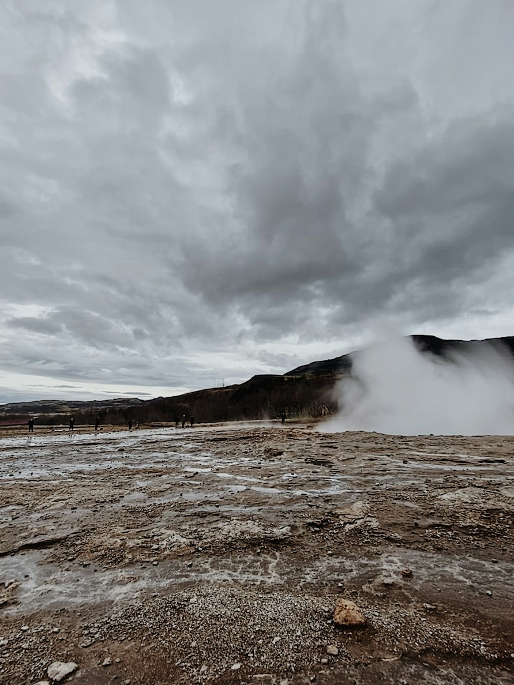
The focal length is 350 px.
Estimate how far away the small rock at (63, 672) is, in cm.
299.8
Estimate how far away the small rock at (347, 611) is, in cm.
357.8
